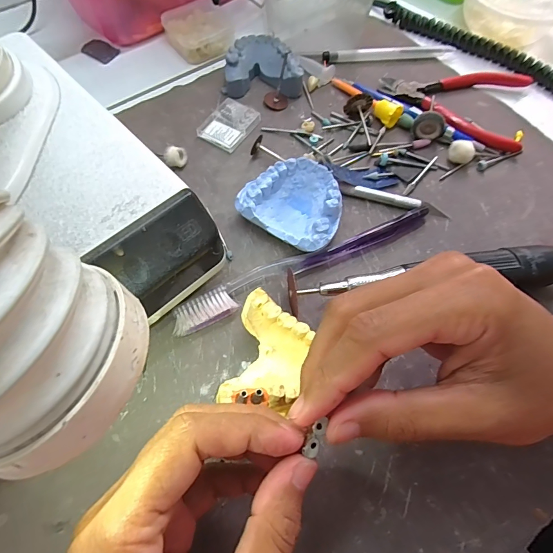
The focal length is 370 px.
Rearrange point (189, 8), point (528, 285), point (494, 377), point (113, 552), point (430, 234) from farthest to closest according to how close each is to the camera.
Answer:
point (189, 8) → point (430, 234) → point (528, 285) → point (494, 377) → point (113, 552)

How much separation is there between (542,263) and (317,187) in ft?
0.489

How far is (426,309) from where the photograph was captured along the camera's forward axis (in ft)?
0.434

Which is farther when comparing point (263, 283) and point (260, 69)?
point (260, 69)

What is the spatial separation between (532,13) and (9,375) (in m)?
0.454

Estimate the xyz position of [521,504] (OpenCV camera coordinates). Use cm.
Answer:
(12.9, 12.1, 19.6)

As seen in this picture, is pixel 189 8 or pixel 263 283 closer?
pixel 263 283

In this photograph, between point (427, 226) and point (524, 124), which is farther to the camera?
point (524, 124)

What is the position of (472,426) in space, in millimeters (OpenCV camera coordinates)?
(74, 56, 139)

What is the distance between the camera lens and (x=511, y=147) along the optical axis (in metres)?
0.299

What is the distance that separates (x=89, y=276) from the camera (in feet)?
0.363

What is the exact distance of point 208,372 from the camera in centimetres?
22.0

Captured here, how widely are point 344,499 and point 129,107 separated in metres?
0.323

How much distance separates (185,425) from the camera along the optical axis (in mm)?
130

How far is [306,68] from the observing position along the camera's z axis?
33.0 centimetres

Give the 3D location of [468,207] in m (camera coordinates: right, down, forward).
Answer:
(0.145, -0.053, 0.281)

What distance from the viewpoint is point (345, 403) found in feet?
0.466

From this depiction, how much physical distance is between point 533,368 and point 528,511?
0.375ft

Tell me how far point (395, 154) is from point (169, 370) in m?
0.235

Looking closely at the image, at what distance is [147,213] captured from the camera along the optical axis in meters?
0.187

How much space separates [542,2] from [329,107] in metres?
0.222

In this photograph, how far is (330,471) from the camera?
0.198 m

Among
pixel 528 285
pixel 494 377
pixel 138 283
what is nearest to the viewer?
pixel 494 377
